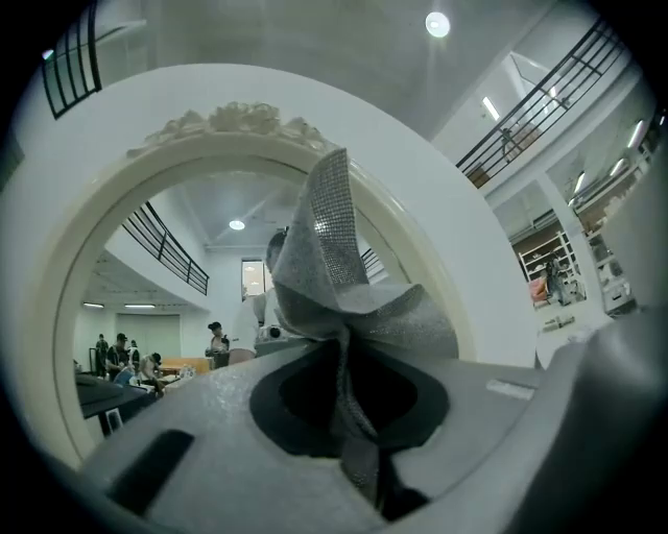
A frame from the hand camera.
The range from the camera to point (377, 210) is 0.19 m.
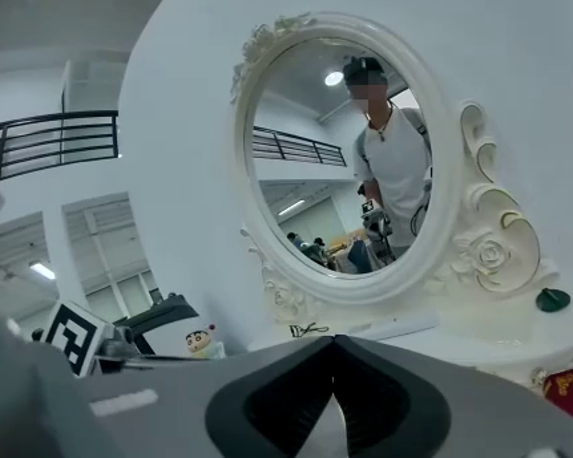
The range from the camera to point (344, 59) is 0.35 m.
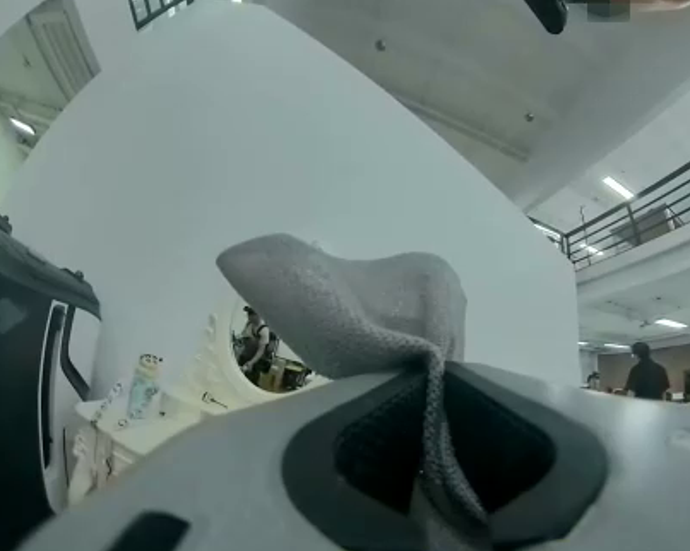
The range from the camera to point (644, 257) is 1.73 m.
